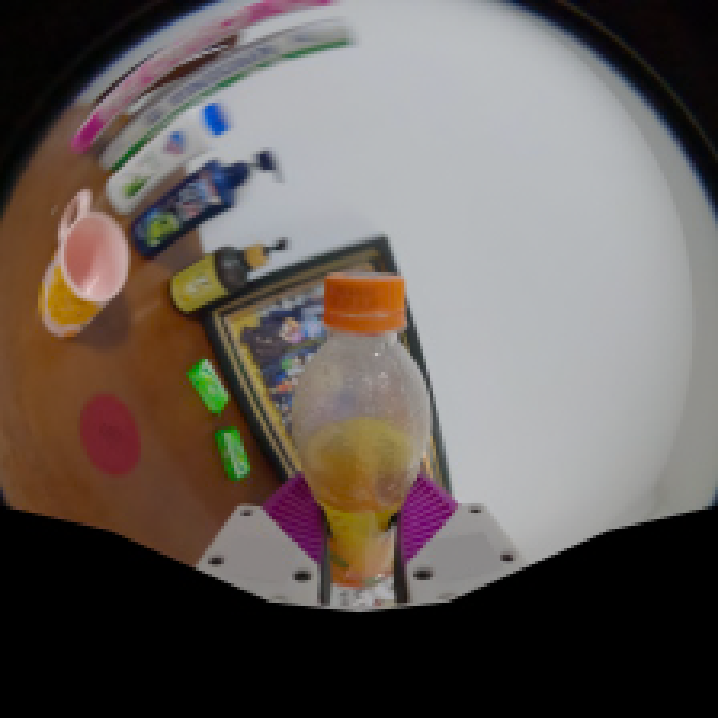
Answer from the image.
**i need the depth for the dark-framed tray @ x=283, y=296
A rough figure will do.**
46 cm.

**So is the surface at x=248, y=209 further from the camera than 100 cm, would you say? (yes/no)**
No.

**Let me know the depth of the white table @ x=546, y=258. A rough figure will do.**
48 cm.

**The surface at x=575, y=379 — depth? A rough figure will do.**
57 cm.

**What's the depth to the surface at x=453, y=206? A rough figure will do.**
46 cm.

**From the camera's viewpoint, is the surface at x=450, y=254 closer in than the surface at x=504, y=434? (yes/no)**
Yes.

